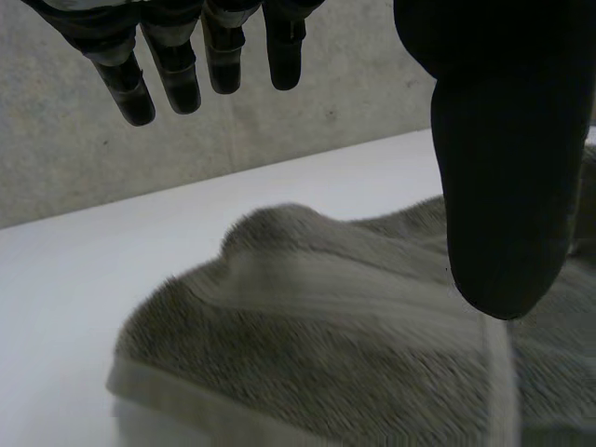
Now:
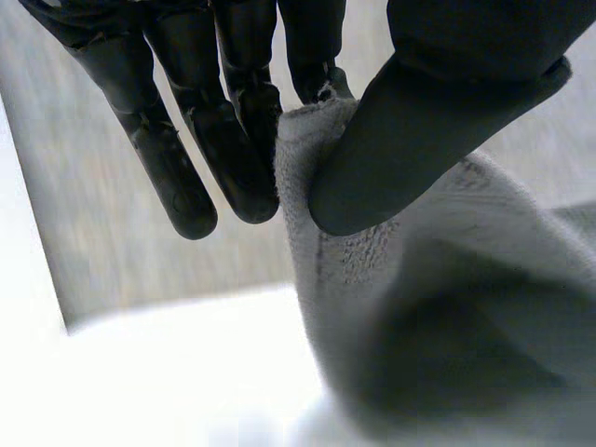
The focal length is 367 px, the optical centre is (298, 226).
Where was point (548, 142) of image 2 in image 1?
[342, 61]
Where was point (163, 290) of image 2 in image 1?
out of view
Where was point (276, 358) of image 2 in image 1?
[87, 258]
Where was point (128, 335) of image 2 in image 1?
out of view
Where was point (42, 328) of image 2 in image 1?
out of view
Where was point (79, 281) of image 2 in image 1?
out of view
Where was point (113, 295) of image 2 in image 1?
out of view
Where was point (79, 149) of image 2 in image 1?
out of view
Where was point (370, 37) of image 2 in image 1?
out of view
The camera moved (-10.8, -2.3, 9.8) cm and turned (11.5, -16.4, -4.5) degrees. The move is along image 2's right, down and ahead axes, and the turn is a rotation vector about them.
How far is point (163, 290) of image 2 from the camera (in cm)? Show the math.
Same point in image 1: out of view, so can't triangulate
Depth by eye ~ 56.9 cm
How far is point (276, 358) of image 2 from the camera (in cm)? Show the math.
Same point in image 1: (87, 258)
Lens distortion: small
With the camera's turn undone = (87, 258) rotated by (-11.5, 16.4, 4.5) degrees = (201, 315)
Disparity in x = 201 - 276 = -75 px
Pixels from centre = 201 - 298 = -97 px
Depth = (focal length * move right - pixels from centre * move ahead) / disparity = (367 * (-10.8) - (-97) * 9.8) / (-75) = (-3963.6 - (-950.6)) / (-75) = -3013 / (-75) = 40.2 cm
